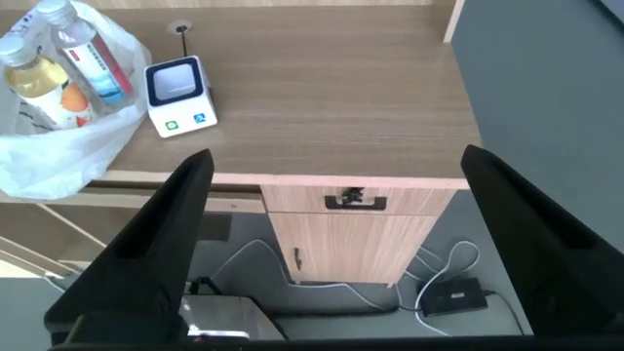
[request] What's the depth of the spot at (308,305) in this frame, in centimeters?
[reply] Approx. 109.0 cm
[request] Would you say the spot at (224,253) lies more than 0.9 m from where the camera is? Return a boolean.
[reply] True
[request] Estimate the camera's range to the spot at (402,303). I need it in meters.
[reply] Approx. 1.088 m
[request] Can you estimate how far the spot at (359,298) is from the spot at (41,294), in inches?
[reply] Approx. 48.6 in
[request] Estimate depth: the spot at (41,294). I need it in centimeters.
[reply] Approx. 123.3 cm
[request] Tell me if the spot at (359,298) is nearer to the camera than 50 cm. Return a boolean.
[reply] False
